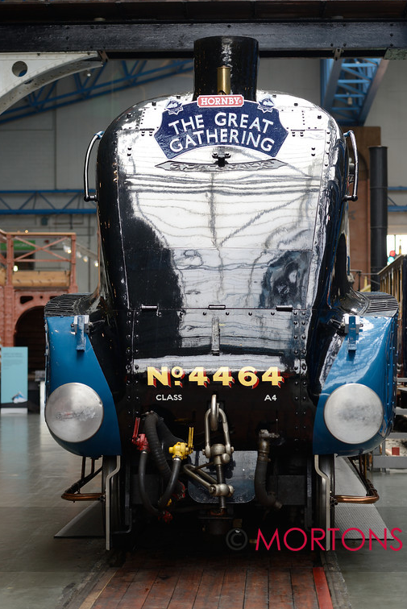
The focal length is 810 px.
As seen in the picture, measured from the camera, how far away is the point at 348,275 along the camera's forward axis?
254 inches

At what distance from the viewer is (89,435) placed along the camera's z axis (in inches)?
203

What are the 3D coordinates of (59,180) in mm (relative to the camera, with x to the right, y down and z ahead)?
(-6511, -5584, 36380)

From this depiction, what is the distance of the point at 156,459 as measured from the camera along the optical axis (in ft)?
16.8

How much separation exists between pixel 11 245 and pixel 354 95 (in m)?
14.2

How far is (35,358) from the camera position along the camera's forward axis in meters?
24.7

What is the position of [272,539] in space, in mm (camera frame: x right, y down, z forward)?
(544, 1845, 6326)

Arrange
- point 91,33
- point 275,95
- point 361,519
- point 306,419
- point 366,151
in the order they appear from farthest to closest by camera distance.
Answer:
point 366,151
point 91,33
point 361,519
point 275,95
point 306,419

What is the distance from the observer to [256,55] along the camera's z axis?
6.38m

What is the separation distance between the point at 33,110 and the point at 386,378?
108 feet

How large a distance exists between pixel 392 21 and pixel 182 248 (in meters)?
5.90

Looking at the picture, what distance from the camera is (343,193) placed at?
5946 millimetres

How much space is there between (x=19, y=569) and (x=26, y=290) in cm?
1568

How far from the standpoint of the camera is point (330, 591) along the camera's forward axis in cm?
511

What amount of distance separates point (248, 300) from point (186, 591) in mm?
1920

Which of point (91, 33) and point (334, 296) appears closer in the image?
point (334, 296)

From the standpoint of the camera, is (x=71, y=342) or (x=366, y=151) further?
(x=366, y=151)

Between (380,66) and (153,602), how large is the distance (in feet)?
75.0

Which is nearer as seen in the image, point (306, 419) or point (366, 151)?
point (306, 419)

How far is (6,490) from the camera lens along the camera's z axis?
921 centimetres

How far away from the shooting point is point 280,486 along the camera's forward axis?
5.50 m

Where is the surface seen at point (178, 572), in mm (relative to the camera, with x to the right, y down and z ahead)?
(-173, 1859, 5593)

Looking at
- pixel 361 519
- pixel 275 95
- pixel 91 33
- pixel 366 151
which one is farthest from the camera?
pixel 366 151
